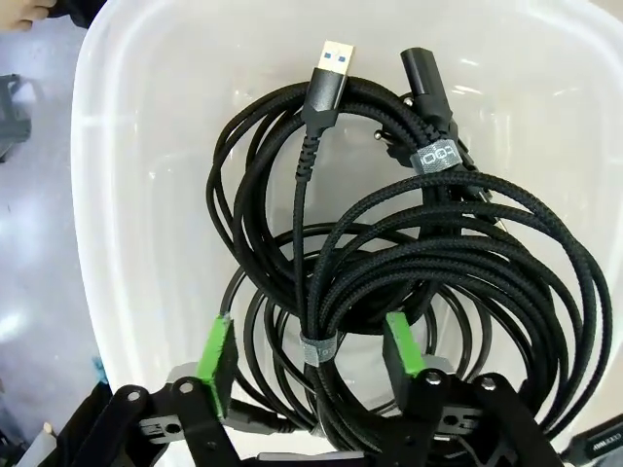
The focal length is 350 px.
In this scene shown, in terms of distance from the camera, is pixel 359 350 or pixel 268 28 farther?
pixel 359 350

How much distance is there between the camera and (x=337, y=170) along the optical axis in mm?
200

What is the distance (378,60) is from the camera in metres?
0.187

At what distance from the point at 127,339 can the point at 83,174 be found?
72 mm

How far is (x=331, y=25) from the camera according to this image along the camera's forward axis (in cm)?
18.2

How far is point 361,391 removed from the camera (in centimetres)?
24.6

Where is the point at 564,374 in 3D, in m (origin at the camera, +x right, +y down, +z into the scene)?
(0.106, 0.056, 0.113)

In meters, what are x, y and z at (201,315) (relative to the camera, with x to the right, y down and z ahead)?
(-0.067, 0.047, 0.210)

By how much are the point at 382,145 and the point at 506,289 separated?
0.111 metres

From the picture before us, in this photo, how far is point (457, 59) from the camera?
0.594ft

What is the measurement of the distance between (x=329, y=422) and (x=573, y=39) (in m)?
0.281

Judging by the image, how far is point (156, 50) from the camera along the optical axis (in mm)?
110

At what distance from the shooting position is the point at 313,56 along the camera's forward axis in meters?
0.189

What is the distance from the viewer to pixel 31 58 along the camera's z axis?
103.2 cm

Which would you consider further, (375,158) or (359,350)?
(359,350)

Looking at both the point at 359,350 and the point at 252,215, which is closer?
the point at 252,215

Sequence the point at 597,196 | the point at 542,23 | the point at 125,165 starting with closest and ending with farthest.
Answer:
the point at 125,165
the point at 542,23
the point at 597,196

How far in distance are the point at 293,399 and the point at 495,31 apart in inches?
10.69

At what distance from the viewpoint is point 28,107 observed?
1099 mm

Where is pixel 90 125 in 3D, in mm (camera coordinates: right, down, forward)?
(-75, -39, 100)

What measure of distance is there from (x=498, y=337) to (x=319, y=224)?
0.151m

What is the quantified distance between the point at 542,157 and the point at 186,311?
243 millimetres

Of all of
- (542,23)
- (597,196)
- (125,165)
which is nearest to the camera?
(125,165)
